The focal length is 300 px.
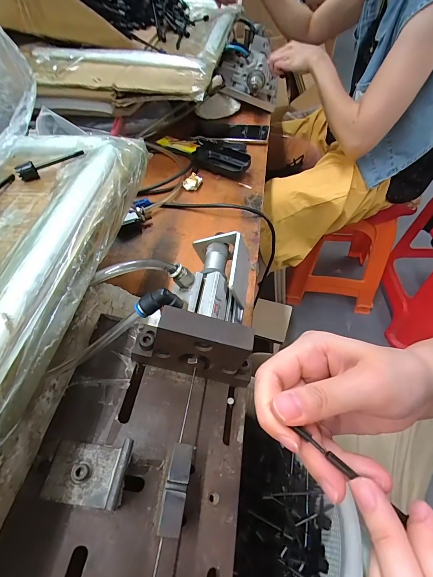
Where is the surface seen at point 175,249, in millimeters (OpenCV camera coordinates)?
(-58, -55, 419)

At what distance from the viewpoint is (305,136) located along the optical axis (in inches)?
39.62

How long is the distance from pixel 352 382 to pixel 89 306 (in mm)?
243

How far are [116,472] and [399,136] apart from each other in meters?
0.803

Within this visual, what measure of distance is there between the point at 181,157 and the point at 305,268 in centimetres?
67.4

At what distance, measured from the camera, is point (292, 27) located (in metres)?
0.916

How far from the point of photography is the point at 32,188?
280 millimetres

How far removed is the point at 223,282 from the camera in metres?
0.260

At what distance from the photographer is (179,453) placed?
0.653ft

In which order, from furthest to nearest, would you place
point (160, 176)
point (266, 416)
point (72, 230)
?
point (160, 176)
point (72, 230)
point (266, 416)

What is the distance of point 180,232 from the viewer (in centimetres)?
44.2

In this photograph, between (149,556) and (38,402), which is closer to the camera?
(149,556)

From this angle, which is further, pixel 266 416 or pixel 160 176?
pixel 160 176

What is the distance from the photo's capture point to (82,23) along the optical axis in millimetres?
546

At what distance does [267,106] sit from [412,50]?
0.966ft

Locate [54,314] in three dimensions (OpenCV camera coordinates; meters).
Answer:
(-0.103, 0.016, 0.188)

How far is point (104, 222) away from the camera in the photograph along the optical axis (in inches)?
9.62

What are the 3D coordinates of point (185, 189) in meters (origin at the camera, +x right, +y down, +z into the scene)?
(-0.054, -0.171, 0.513)

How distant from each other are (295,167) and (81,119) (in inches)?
26.82

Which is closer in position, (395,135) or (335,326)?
(395,135)

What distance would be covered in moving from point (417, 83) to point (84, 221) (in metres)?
0.683

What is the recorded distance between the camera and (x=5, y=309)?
0.562ft

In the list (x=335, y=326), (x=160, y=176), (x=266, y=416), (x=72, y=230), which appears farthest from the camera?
(x=335, y=326)
